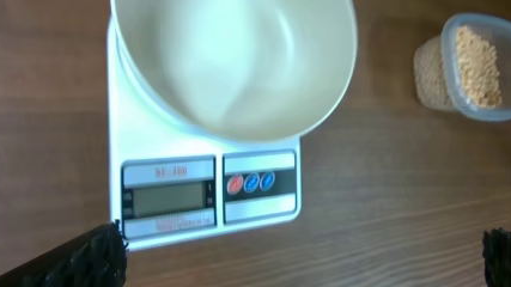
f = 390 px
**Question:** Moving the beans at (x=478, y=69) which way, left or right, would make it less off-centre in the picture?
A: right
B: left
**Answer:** B

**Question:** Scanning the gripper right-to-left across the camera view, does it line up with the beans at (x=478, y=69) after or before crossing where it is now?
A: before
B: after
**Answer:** A

